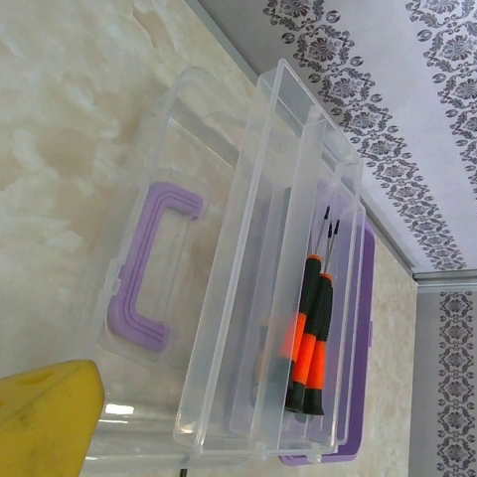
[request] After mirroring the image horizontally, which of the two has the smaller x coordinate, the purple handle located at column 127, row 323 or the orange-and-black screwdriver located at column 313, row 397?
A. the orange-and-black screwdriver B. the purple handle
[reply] A
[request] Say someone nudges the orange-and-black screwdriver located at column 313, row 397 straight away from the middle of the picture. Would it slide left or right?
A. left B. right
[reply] B
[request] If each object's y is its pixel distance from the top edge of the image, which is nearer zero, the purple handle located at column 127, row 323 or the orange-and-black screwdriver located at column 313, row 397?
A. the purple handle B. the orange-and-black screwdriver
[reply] A
